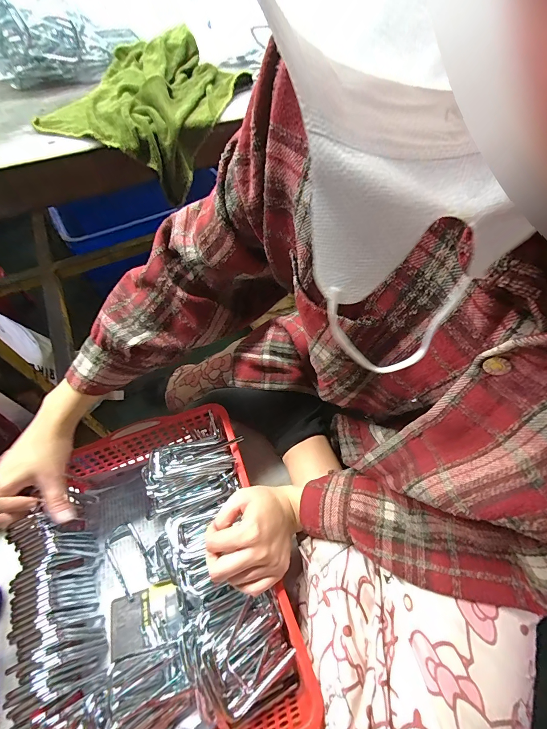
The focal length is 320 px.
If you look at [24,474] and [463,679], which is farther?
[24,474]

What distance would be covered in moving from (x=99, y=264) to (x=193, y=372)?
28.28 inches

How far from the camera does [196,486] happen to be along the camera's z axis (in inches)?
16.53

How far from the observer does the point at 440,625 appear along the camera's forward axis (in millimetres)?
299

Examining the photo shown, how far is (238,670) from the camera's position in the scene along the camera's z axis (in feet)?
1.059

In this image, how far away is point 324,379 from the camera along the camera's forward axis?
37.6 centimetres

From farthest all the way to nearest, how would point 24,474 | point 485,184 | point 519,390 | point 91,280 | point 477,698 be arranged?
point 91,280
point 24,474
point 477,698
point 519,390
point 485,184

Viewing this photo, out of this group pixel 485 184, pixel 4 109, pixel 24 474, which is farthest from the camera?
pixel 4 109

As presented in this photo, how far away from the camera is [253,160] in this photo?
0.241 m

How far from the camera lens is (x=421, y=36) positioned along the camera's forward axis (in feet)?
0.376

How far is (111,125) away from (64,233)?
851 mm

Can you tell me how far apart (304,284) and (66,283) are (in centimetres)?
106.3

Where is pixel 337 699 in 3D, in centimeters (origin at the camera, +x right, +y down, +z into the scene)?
(6.0, 31.3, 29.8)

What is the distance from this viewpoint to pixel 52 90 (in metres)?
0.450

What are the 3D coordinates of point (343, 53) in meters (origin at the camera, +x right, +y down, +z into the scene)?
(0.025, -0.110, 0.112)

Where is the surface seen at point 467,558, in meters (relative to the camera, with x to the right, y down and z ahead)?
(0.193, 0.193, 0.318)

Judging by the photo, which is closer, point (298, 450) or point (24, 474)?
point (24, 474)

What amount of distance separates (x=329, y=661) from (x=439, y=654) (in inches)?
4.10

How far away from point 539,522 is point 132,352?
38.1 cm

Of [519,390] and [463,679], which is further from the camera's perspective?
[463,679]

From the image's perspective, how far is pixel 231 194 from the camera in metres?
0.279

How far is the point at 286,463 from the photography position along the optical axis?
0.483 m

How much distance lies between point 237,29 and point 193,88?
0.365 metres
